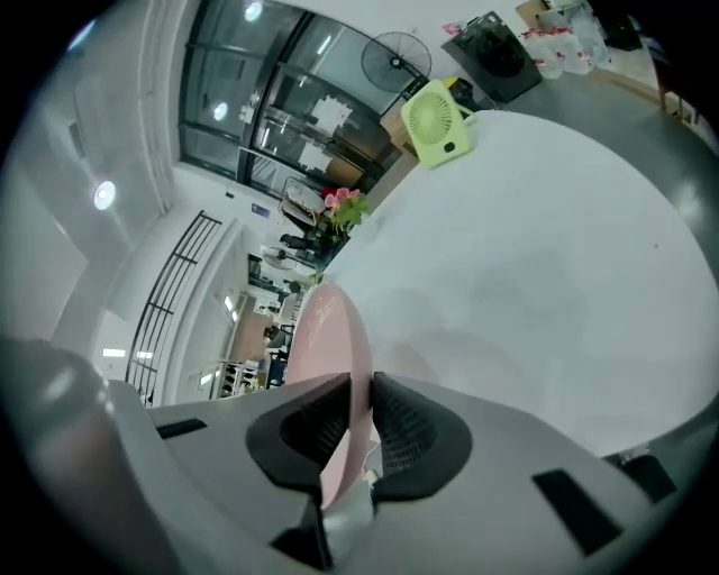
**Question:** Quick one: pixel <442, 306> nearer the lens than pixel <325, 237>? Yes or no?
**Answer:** yes

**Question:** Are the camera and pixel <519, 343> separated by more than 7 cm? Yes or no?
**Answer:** yes

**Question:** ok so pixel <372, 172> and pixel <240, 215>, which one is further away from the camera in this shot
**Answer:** That's pixel <240, 215>.

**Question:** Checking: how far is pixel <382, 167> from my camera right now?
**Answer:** About 333 cm.

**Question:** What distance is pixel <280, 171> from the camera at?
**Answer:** Somewhere near 346 cm.

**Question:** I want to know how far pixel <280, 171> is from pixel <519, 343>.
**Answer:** Somewhere around 506 cm.

